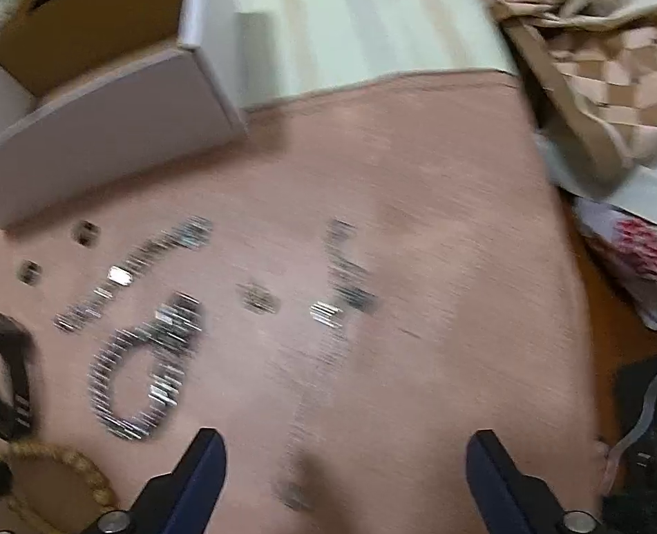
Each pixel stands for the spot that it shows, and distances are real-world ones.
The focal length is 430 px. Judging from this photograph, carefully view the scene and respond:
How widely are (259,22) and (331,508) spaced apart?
0.873ft

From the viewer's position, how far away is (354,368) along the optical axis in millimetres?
163

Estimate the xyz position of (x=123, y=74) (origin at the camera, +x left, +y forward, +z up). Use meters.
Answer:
(0.081, 0.143, 0.079)

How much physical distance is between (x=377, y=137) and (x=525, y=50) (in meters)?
0.42

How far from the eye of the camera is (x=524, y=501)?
0.228ft

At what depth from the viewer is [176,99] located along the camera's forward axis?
165 millimetres

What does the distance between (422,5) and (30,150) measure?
0.23 m

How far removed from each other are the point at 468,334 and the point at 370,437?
56 millimetres

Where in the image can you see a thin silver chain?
(307,409)

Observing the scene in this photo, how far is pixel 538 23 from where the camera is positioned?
1.616ft

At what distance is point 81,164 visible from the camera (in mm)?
188

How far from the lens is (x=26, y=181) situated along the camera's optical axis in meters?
0.18

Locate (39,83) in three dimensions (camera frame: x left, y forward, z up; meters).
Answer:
(0.212, 0.240, 0.144)

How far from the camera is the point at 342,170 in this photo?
0.626 feet

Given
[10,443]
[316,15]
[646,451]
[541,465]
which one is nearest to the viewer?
[541,465]

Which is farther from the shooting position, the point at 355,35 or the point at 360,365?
the point at 355,35

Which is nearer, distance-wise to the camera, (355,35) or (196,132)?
(196,132)

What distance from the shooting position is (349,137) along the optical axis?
0.644 ft
